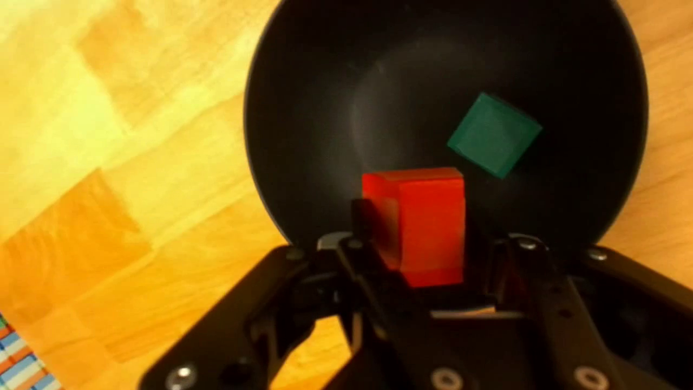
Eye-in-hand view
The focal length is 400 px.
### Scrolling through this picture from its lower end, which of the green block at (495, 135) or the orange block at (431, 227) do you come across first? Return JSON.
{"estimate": "the orange block"}

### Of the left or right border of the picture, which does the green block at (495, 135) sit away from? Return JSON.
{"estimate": "left"}

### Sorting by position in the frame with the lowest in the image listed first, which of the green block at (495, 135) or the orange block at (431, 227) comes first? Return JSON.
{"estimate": "the orange block"}

